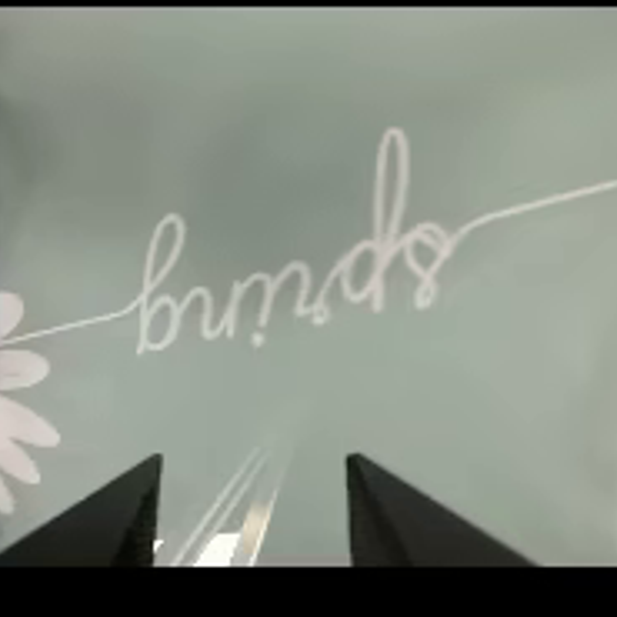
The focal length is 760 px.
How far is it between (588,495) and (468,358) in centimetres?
5.0

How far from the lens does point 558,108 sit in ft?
0.616

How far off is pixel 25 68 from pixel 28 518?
161mm

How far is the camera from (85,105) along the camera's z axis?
8.63 inches

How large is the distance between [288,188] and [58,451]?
129 mm

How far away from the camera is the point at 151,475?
176 millimetres

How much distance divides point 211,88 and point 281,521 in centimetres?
13.7

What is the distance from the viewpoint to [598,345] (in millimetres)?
202

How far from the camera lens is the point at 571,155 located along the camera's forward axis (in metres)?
0.190

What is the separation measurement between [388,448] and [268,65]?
0.114 meters

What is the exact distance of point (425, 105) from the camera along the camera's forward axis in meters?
0.195

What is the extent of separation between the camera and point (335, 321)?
21.9cm

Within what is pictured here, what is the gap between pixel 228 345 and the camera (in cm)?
23.1

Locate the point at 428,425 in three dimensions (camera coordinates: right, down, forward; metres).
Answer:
(0.034, 0.034, 0.222)

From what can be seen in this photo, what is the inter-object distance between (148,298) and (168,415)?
1.58 inches

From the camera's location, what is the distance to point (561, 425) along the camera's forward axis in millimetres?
212

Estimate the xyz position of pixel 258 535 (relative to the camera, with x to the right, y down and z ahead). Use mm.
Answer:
(-17, 76, 252)

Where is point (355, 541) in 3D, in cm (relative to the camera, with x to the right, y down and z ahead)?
(1.1, 5.7, 18.7)
